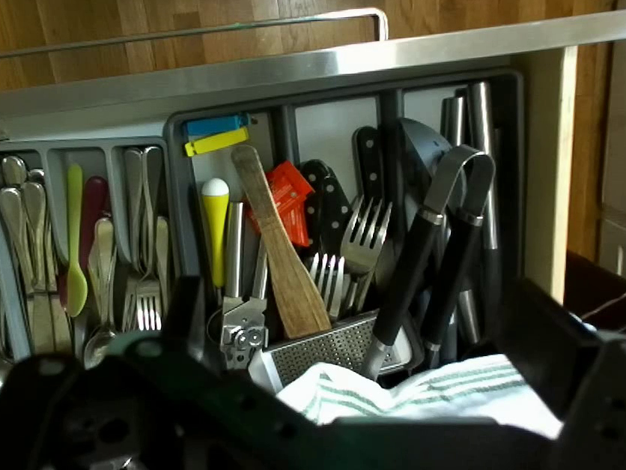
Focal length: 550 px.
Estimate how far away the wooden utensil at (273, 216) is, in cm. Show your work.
True size ≈ 19.8 cm
Endpoints: (252, 147), (309, 333)
Apparent size = √((309 − 252)² + (333 − 147)²) = 195 px
Distance = focal length × true size ÷ apparent size = 550 × 19.8 ÷ 195 = 55.8 cm
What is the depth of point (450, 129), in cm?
53.9
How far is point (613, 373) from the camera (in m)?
0.105
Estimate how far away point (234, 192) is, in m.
0.556
